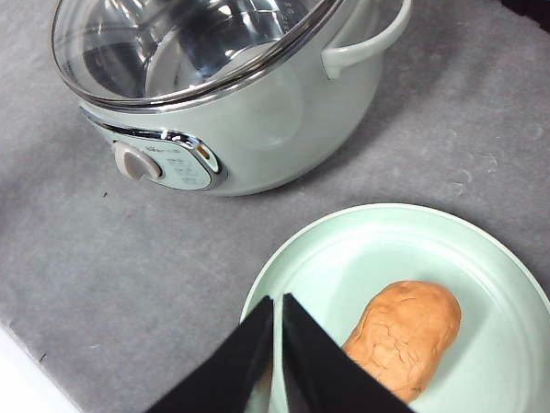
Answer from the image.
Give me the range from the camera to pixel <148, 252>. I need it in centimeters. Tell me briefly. Looks like 37.6 cm.
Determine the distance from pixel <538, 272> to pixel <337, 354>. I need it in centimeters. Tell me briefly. 25.0 cm or so.
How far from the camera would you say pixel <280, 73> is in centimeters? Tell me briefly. About 24.8 cm from the camera.
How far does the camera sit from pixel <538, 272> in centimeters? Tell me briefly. The depth is 27.8 cm.
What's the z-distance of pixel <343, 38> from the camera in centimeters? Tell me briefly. It's about 25.9 cm away.
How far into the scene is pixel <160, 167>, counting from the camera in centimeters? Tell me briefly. About 30.8 cm.
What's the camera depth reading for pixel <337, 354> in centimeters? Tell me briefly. Approximately 8.9 cm.
